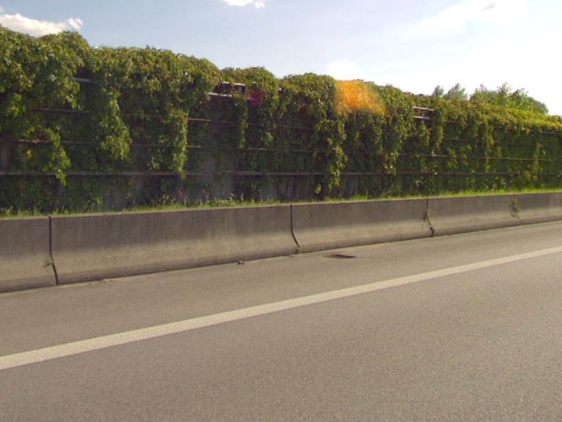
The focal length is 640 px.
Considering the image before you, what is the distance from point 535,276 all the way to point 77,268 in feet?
21.1

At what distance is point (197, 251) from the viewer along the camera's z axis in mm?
10019

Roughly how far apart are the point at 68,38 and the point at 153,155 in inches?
102

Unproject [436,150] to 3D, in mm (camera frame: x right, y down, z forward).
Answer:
(4371, -1705, 19528)

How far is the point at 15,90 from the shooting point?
941 cm

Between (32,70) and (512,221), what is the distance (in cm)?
1404

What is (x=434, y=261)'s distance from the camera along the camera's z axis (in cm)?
1118

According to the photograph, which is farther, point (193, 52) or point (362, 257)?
point (193, 52)

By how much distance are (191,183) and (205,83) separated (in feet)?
6.25

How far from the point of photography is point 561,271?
10419 millimetres

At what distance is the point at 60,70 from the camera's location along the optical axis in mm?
9683

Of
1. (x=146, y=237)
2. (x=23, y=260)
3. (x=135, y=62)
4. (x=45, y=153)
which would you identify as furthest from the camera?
(x=135, y=62)

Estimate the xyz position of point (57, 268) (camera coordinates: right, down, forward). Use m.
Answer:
(-2.90, 0.74, 8.14)

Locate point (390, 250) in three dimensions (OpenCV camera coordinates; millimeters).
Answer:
(1946, 690, 12469)

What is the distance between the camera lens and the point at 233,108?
13222 millimetres

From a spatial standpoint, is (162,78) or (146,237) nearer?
(146,237)

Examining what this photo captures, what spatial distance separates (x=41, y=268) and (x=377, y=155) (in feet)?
36.2

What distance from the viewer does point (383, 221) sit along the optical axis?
1432 cm

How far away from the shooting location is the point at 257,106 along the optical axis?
1358 cm

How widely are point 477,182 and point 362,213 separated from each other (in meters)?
9.48

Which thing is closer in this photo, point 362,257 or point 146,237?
point 146,237

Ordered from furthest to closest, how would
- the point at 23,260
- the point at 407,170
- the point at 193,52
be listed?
1. the point at 407,170
2. the point at 193,52
3. the point at 23,260

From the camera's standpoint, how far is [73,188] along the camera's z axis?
1041 cm
